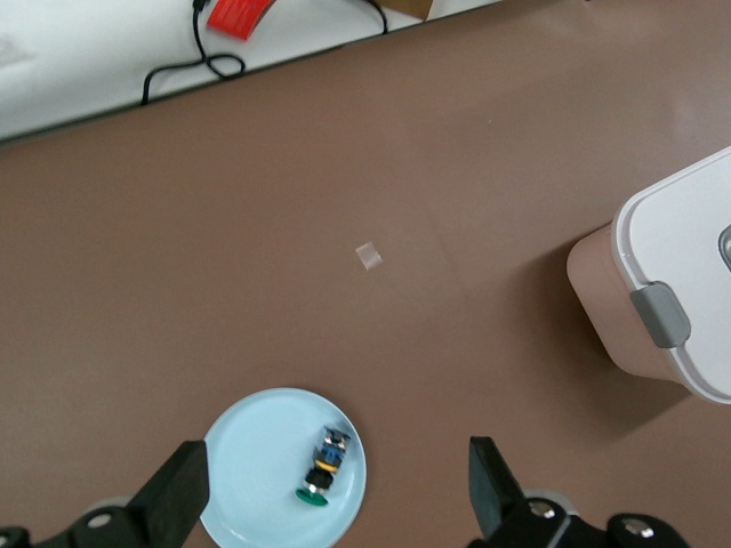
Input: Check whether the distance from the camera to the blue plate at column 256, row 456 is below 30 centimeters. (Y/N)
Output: N
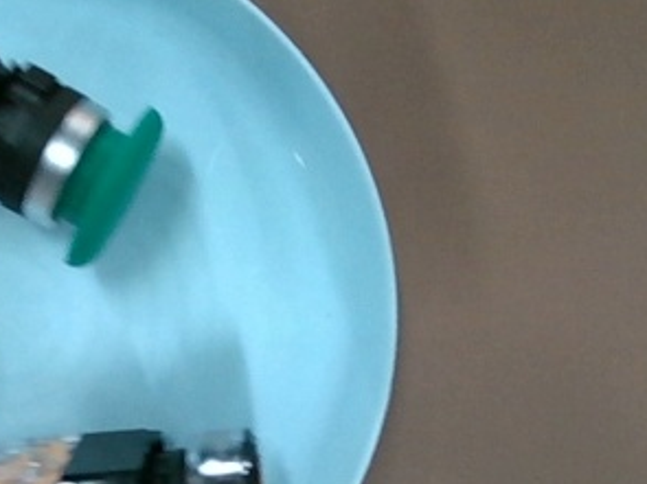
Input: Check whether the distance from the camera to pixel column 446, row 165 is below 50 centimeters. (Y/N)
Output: Y
